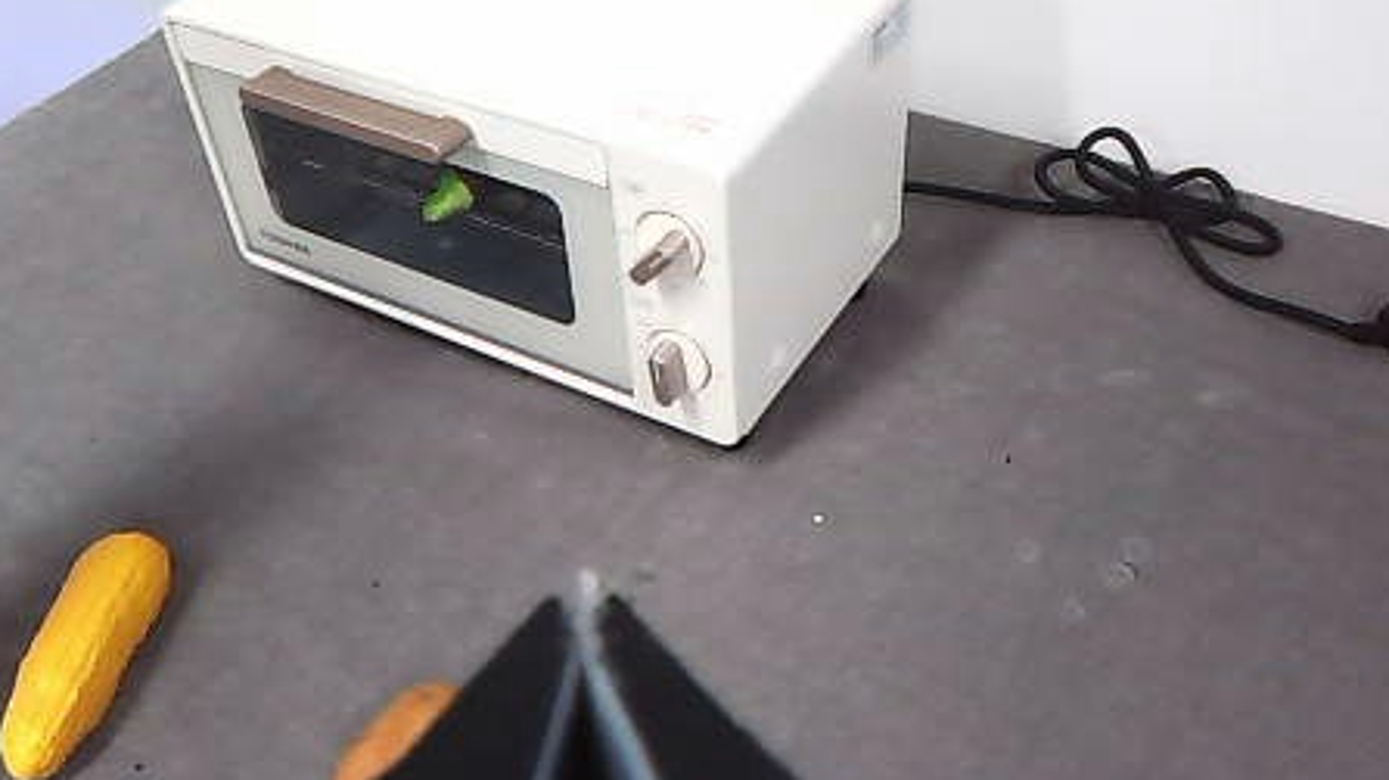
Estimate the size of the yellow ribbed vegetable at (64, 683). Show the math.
Physical size ≈ 12.6 cm
Edges: (16, 774), (144, 536)
Apparent size = sqrt((144 - 16)^2 + (774 - 536)^2) = 270 px
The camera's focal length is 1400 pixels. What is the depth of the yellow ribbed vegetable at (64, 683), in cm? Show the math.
Depth = focal length * physical size / apparent size = 1400 * 12.6 / 270 = 65.3 cm
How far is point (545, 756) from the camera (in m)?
0.101
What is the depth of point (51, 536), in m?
0.763
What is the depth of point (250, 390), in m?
0.834
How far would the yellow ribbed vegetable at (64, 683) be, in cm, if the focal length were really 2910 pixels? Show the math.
Depth = focal length * physical size / apparent size = 2910 * 12.6 / 270 = 135.8 cm
